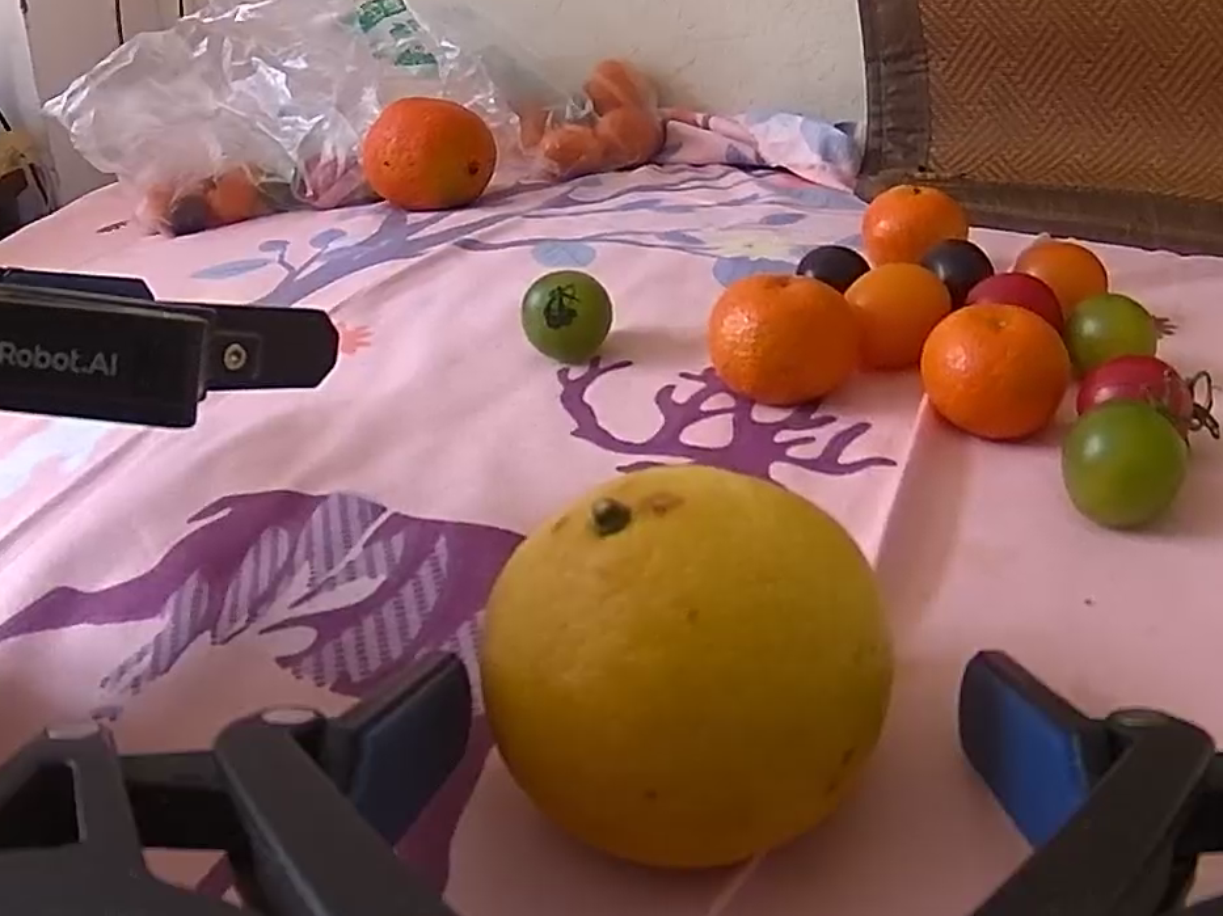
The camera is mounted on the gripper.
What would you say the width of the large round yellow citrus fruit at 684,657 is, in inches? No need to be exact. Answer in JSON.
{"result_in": 2}
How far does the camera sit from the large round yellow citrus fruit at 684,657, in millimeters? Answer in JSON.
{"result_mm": 120}
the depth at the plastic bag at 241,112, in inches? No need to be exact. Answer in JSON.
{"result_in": 21}
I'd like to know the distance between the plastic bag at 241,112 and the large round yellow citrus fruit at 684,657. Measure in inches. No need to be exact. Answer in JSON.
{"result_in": 21}
